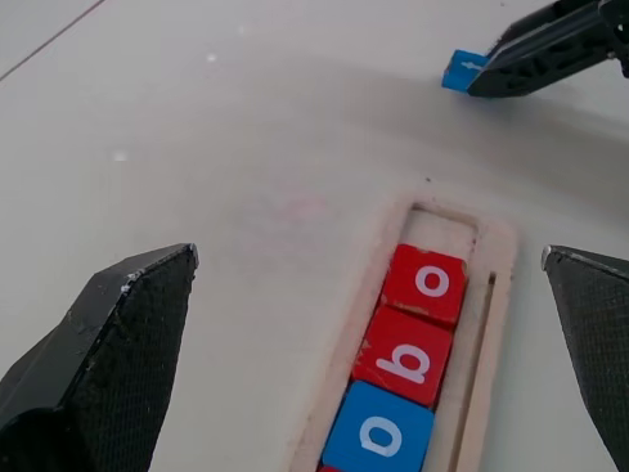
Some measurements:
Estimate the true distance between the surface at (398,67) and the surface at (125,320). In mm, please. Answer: 270
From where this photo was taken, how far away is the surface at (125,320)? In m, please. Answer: 0.071
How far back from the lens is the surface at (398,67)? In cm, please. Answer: 30.4
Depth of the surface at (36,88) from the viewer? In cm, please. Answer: 27.7
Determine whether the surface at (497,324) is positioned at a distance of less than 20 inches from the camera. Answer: yes
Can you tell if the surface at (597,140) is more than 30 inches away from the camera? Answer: no
